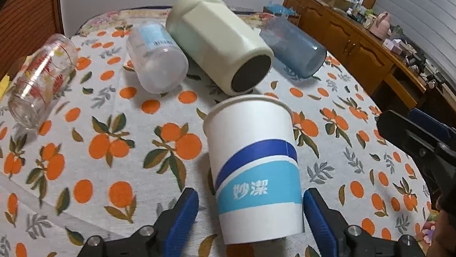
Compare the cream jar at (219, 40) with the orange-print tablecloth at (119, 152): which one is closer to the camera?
The orange-print tablecloth.
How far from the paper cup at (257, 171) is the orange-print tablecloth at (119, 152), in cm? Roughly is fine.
12 centimeters.
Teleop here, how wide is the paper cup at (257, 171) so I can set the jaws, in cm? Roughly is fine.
5 centimeters.
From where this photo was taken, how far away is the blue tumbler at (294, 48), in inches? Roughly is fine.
10 inches.
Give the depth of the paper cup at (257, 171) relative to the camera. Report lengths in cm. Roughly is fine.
10 centimeters.
